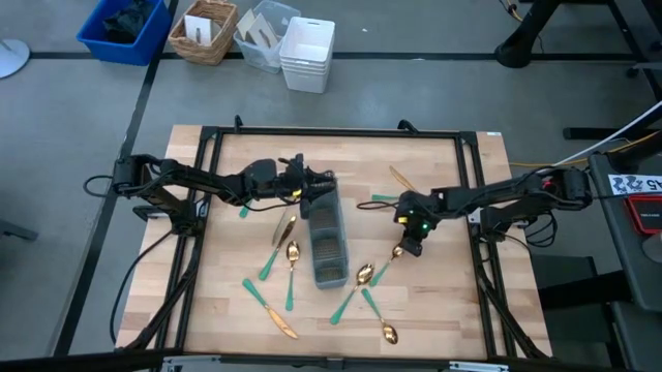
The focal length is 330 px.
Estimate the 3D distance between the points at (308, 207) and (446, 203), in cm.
34.7
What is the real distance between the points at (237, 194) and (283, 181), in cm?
12.0
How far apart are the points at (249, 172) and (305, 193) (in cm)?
15.3
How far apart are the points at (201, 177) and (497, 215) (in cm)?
77.0
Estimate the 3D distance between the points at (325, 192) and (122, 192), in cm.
46.3
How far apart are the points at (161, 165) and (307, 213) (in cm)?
34.4
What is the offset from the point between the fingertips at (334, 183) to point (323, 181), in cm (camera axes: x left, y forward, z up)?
3.1, 0.9, 0.6
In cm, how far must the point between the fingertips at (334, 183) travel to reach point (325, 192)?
3.7
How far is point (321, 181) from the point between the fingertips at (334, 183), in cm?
3.8
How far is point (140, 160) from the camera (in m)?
0.715
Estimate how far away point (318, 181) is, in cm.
90.3
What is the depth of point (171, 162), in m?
0.712
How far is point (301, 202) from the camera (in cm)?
82.4
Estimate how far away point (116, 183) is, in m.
0.669
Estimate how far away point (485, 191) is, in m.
0.774
